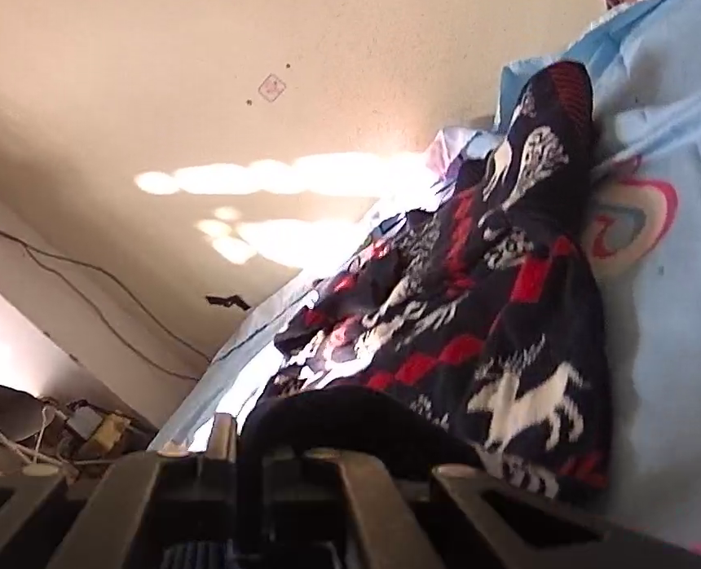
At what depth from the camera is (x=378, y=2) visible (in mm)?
574

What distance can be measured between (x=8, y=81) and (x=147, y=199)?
0.295 metres

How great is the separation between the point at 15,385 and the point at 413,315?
3.546ft

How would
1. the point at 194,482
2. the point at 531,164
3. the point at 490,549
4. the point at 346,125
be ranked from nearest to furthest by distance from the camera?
1. the point at 490,549
2. the point at 194,482
3. the point at 531,164
4. the point at 346,125

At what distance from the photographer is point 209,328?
101.3 centimetres

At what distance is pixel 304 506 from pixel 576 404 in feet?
0.473

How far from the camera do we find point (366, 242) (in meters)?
0.689

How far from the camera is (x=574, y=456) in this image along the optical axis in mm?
189

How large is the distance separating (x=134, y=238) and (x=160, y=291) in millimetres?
109

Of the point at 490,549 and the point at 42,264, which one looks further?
the point at 42,264

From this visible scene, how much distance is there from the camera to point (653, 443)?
6.97 inches

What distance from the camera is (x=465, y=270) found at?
337mm

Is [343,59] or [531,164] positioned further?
[343,59]

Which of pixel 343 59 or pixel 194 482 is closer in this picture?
pixel 194 482

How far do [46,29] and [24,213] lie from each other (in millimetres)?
397

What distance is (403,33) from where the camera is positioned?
0.589 m

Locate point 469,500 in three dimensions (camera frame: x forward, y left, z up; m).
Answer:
(0.081, -0.017, -0.030)

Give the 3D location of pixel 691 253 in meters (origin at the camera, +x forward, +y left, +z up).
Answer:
(0.221, -0.139, 0.012)

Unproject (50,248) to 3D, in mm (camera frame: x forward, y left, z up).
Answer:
(1012, 536, 67)

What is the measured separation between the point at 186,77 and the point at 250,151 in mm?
123

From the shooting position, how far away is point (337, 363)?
0.417 meters

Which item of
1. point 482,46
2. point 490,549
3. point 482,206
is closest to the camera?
point 490,549

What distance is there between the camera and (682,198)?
24.8cm
